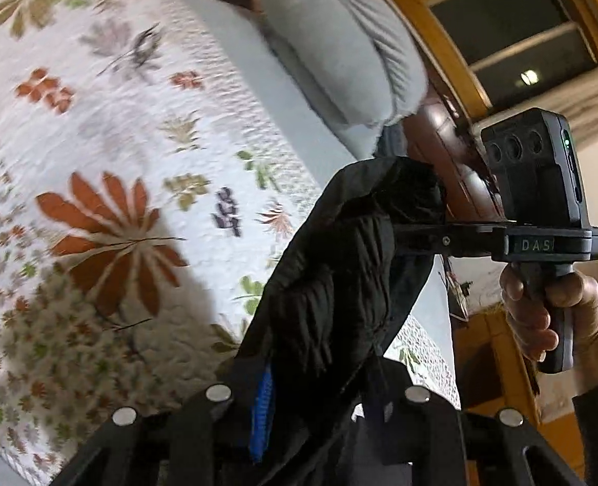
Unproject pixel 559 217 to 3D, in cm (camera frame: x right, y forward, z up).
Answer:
(17.1, 15.5, 1.9)

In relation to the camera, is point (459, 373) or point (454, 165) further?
point (459, 373)

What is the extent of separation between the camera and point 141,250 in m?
0.307

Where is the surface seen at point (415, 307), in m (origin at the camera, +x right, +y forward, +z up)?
(0.397, 1.010, -0.219)

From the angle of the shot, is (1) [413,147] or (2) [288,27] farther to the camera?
(1) [413,147]

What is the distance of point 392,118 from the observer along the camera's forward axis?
1.070 m

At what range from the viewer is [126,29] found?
1.327 feet

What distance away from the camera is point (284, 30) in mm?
934

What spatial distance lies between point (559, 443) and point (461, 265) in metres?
1.503

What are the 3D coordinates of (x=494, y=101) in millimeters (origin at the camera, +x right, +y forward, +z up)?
(1298, 1676, 978)

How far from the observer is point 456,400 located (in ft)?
3.174

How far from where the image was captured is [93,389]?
0.199m

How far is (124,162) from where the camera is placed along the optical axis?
33.2 centimetres

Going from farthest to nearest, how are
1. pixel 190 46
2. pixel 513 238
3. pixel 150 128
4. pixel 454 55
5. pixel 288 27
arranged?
pixel 454 55 > pixel 288 27 > pixel 190 46 > pixel 150 128 > pixel 513 238

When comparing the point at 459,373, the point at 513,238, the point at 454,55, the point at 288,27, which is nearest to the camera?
the point at 513,238

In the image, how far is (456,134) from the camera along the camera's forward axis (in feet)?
5.733

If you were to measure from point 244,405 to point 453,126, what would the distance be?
2.079 m

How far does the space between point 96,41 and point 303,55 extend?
79.4cm

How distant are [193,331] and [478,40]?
7.624ft

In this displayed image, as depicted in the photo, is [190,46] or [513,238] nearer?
[513,238]

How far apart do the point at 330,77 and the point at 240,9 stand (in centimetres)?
50.6

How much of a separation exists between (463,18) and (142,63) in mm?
2129

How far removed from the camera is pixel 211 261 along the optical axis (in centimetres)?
39.8
